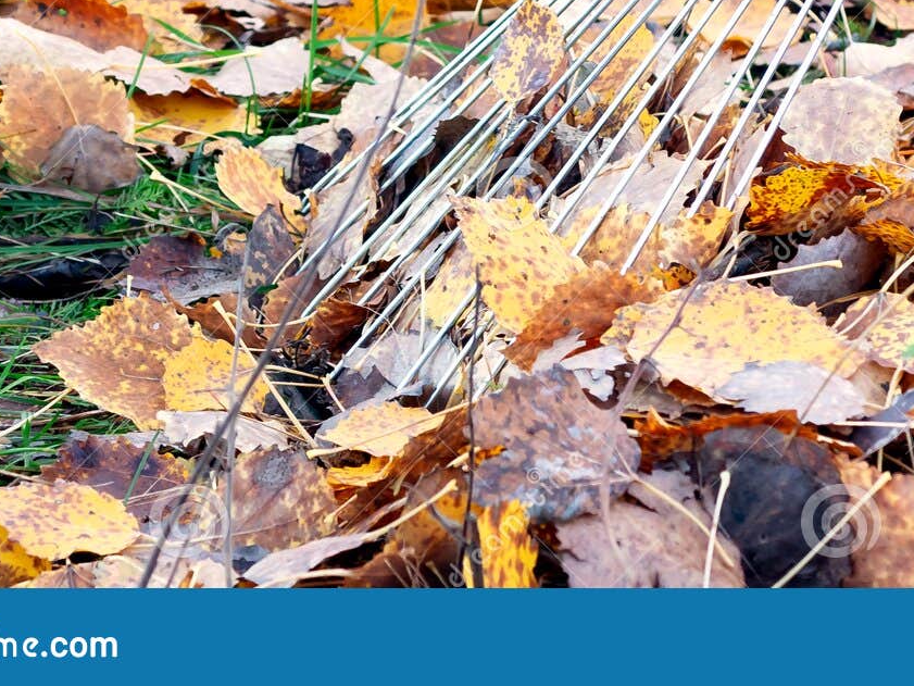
Not the length, the width: how wide is the curled dry leaf at (123, 356)? [cm] Format: JSON
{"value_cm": 6.3}
Estimate how far from the lens the curled dry leaf at (123, 356) is. [cm] Format: JSON
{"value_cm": 84.7}
Determine the length of the yellow leaf at (728, 333). [cm] Format: JSON
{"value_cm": 8.2}
At what distance from the camera does the yellow leaf at (728, 333) appear? [cm] Format: JSON
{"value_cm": 75.6}
